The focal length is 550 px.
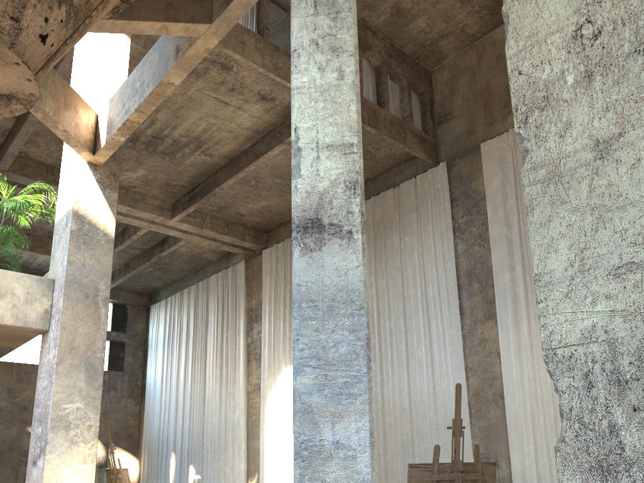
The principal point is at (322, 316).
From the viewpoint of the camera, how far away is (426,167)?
14.3m

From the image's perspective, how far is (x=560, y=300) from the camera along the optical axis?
2.27m

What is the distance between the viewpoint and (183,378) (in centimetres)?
2187

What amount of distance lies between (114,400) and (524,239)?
1898cm

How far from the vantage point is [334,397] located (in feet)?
7.32

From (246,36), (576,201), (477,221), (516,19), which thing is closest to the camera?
(576,201)

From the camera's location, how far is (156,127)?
13.2 m

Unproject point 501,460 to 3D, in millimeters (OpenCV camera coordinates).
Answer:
(3723, 2982, 11461)

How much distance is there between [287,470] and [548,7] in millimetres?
15177

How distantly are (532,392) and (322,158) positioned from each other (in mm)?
9665

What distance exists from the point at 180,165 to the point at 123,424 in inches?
539

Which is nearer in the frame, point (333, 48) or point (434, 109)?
point (333, 48)

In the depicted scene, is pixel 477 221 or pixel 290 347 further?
pixel 290 347

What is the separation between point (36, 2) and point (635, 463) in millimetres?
3608

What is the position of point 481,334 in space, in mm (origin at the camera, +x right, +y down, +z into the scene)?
(3545, 401, 12290)

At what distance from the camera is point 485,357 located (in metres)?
12.1

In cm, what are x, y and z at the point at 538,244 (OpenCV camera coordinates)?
(93, -31, 238)

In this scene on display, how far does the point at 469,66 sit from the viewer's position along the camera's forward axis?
1374 cm

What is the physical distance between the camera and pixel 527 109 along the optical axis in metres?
2.53

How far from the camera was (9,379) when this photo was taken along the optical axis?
21540mm

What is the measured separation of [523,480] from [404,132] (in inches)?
324

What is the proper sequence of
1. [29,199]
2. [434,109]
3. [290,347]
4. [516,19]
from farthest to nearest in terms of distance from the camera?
[290,347] > [434,109] > [29,199] > [516,19]

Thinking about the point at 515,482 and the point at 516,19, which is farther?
the point at 515,482
